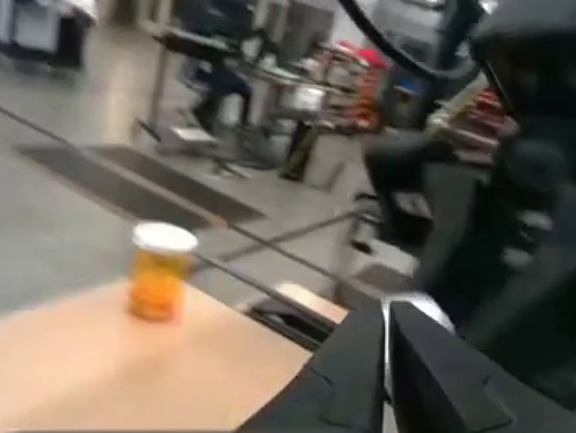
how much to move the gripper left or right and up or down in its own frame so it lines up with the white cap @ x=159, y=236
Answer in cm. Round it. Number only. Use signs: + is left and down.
+15, +9

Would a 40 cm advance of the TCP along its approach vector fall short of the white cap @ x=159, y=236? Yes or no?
No

